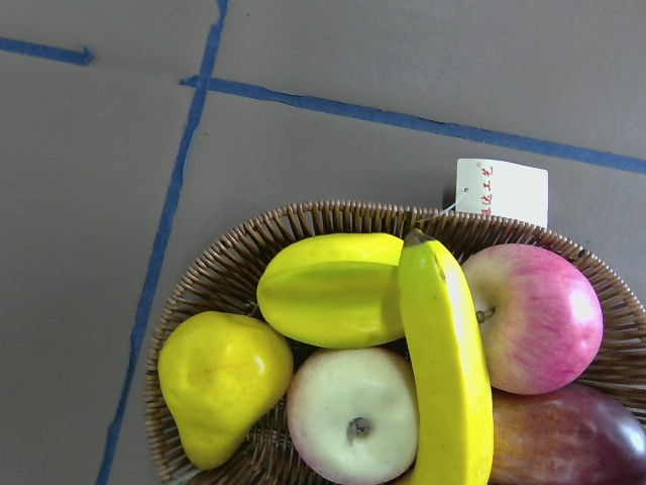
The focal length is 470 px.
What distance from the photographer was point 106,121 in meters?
0.35

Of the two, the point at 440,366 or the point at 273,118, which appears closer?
the point at 440,366

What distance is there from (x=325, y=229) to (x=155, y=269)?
5.11 inches

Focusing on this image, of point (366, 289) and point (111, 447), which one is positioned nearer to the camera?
point (366, 289)

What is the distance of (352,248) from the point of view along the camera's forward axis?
0.869 feet

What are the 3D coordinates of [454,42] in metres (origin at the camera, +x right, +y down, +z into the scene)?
(0.095, -0.145, 0.341)

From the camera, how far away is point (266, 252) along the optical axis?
30.6cm

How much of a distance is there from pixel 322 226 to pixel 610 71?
9.37 inches

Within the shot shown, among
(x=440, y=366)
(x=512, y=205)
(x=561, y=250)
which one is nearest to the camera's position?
(x=440, y=366)

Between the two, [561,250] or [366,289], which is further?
[561,250]

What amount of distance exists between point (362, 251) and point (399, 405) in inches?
3.30

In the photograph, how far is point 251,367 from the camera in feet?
0.81

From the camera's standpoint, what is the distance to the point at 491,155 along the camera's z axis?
1.091ft

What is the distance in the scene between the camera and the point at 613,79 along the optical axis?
1.095ft

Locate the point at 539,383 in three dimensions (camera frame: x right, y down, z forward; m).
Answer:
(0.111, 0.073, 0.240)

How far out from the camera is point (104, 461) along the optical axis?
1.068 ft

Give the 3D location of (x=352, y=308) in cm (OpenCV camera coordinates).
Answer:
(1.6, 3.7, 25.4)

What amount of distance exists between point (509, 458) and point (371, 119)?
23.2 centimetres

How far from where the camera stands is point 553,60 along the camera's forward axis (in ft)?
1.10

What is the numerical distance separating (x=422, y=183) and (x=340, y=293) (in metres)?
0.12

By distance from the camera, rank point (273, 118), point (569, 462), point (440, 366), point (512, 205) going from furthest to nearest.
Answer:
point (273, 118) → point (512, 205) → point (569, 462) → point (440, 366)

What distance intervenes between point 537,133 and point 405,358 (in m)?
0.19

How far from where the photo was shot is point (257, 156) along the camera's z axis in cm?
34.0
